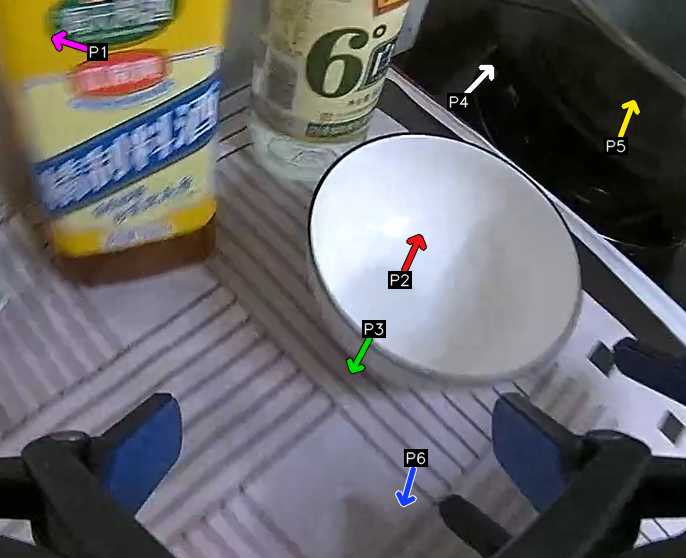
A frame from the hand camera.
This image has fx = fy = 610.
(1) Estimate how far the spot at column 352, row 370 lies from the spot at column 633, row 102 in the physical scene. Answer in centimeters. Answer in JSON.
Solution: {"value_cm": 22.4}
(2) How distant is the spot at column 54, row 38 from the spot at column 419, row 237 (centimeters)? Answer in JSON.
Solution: {"value_cm": 19.0}
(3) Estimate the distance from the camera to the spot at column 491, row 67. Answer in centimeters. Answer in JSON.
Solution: {"value_cm": 40.9}
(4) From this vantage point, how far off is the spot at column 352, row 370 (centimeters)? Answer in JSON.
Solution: {"value_cm": 27.2}
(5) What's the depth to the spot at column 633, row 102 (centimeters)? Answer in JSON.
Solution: {"value_cm": 31.5}
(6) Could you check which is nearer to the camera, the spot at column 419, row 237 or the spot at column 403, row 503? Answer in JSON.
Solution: {"value": "spot at column 403, row 503"}
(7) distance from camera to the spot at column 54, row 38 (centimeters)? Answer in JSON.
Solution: {"value_cm": 14.7}
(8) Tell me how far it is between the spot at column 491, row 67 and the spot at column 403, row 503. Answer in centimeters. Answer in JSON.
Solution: {"value_cm": 30.7}
